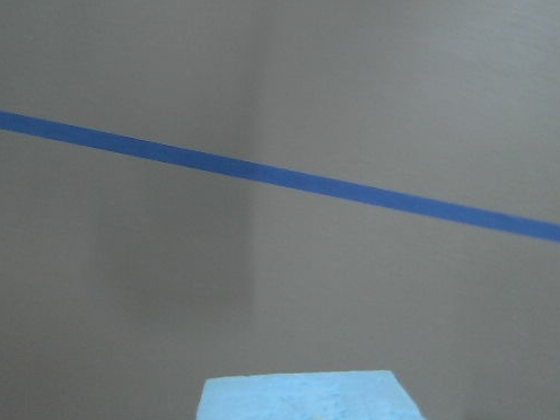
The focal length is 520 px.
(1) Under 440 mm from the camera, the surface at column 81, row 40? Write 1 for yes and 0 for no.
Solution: 1
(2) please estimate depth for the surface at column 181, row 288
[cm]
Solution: Somewhere near 27.2 cm.
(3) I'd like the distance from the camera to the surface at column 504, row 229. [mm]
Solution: Roughly 280 mm from the viewpoint.
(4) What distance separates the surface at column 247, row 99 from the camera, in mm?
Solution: I'd say 280 mm.
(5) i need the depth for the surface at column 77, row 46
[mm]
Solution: Roughly 279 mm from the viewpoint.
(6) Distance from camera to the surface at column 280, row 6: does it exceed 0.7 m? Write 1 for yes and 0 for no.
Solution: 0
